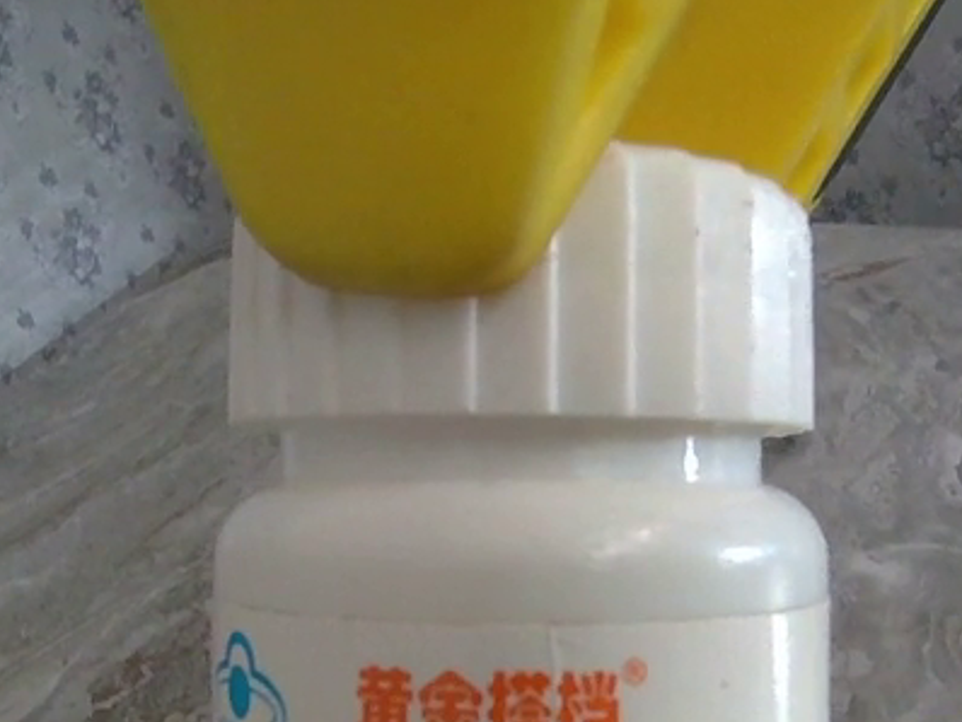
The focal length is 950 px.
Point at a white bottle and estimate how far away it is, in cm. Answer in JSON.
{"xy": [523, 597], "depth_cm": 5.2}
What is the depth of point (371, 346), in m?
0.055
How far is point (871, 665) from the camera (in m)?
0.301
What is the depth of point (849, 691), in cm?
29.4
